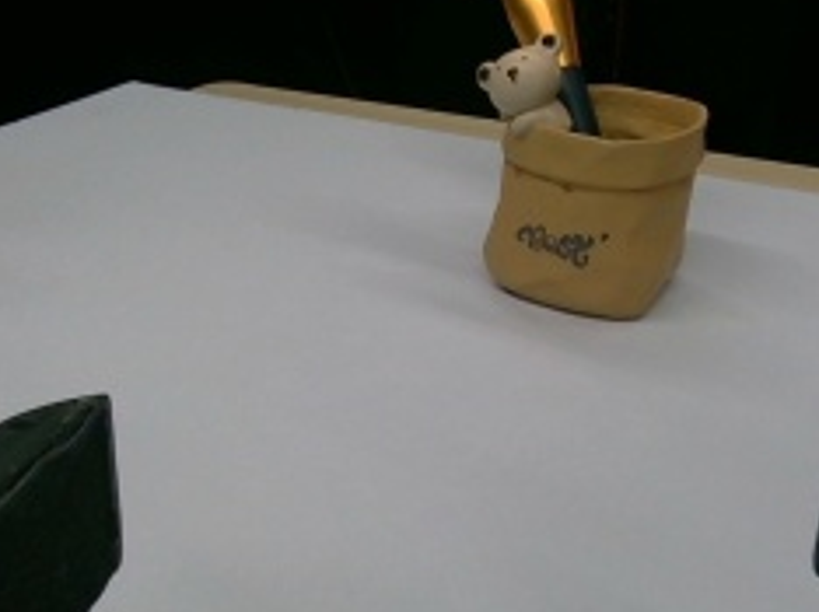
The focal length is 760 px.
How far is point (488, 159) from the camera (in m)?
0.468
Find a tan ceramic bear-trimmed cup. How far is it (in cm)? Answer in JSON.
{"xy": [586, 239], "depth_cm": 29.5}
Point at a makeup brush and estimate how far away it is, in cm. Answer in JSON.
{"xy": [533, 19], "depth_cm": 30.7}
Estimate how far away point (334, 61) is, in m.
1.479
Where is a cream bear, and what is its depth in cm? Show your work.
Position in the image: (519, 78)
Opposite edges: (516, 51), (528, 127)
Size in pixels = √((528 - 516)² + (127 - 51)²) = 77 px
Physical size ≈ 2.8 cm
Distance = focal length × physical size / size in pixels = 760 × 2.8 / 77 = 27.6 cm
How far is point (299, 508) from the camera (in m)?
0.231
